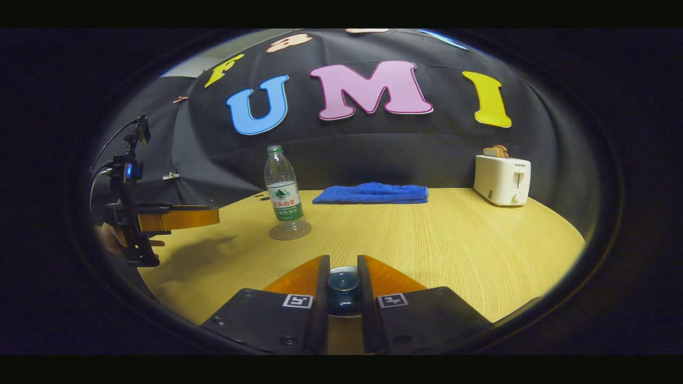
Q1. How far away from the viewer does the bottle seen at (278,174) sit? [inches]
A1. 12.5 inches

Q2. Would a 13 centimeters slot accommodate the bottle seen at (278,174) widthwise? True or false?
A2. True

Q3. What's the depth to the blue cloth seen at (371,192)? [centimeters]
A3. 57.1 centimeters

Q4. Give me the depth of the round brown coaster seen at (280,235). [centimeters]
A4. 37.2 centimeters

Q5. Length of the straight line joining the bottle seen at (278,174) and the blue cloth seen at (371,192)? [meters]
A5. 0.340 meters

